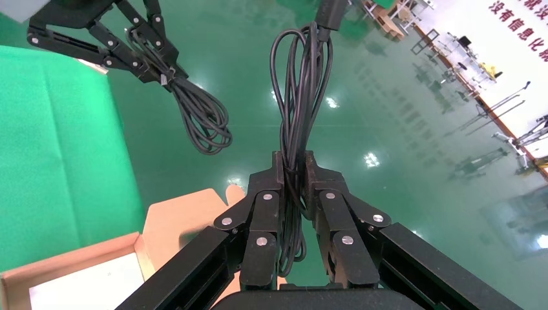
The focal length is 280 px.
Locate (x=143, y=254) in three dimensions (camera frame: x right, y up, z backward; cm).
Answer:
(-23.3, -16.9, -49.1)

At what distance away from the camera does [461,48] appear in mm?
3759

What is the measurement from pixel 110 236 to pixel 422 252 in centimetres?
56.2

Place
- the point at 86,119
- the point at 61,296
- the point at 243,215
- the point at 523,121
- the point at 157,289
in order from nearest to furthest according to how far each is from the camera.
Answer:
the point at 157,289 → the point at 243,215 → the point at 61,296 → the point at 86,119 → the point at 523,121

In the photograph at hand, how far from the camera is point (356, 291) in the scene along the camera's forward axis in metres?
0.07

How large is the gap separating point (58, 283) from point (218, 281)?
1.611 ft

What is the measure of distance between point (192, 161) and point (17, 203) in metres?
0.34

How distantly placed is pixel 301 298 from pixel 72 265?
0.53 metres

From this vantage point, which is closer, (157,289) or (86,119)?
(157,289)

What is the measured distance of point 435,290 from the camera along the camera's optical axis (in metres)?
0.08

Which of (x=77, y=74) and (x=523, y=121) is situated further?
(x=523, y=121)

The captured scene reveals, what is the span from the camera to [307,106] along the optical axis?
138 mm

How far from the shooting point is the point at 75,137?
581 mm

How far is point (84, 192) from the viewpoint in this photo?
1.744 feet

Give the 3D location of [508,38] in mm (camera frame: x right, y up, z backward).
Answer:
(2851, 1471, -3426)

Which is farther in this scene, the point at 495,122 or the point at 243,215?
the point at 495,122

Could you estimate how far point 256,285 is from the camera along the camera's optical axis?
2.86 inches

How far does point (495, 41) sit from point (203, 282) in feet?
15.31

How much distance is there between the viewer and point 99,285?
0.46 m

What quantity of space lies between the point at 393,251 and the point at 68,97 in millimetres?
750

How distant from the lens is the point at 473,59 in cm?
369.3

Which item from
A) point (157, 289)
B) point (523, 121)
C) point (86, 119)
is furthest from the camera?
point (523, 121)

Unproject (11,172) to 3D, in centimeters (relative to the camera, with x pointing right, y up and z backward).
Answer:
(-46.0, -2.4, -48.7)
